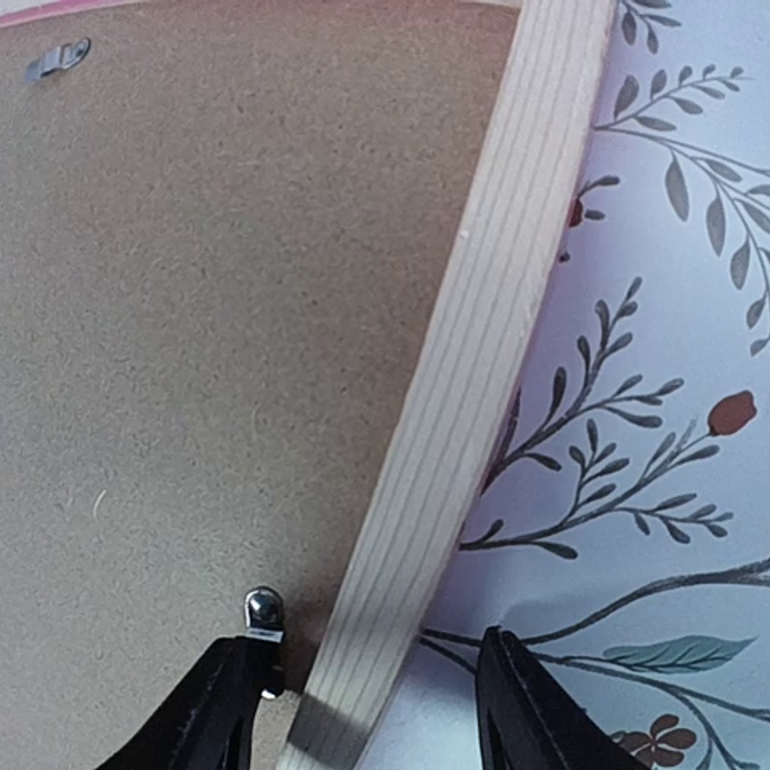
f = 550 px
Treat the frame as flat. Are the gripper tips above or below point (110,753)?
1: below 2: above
2
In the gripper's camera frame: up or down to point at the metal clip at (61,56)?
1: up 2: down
1
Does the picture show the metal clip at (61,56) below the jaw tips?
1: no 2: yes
1
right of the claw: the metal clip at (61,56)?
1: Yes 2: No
2
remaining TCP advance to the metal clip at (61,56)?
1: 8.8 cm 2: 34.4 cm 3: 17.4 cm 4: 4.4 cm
1
